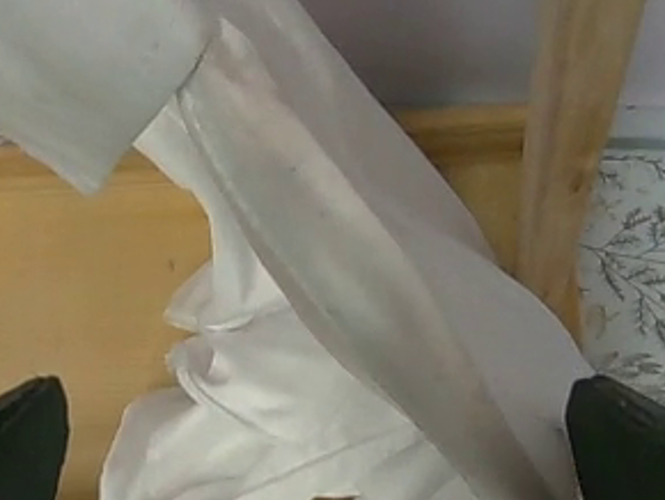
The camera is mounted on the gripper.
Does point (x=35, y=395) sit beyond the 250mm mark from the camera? no
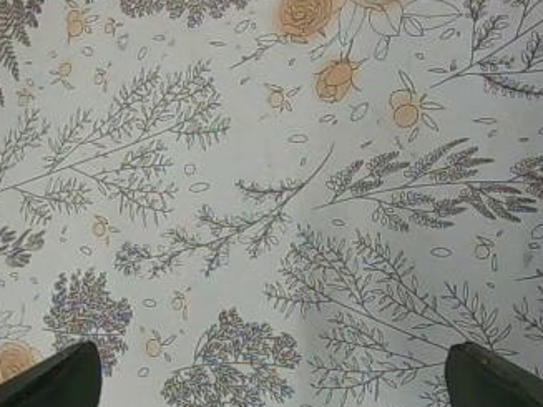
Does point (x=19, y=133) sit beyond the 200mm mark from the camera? yes
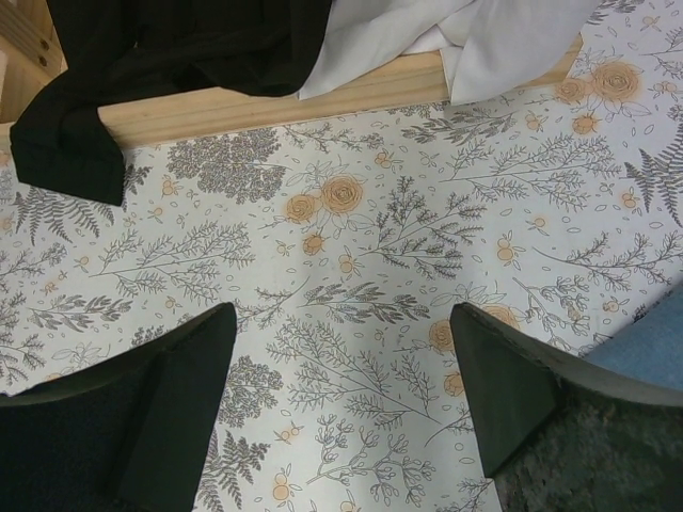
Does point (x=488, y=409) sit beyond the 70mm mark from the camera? yes
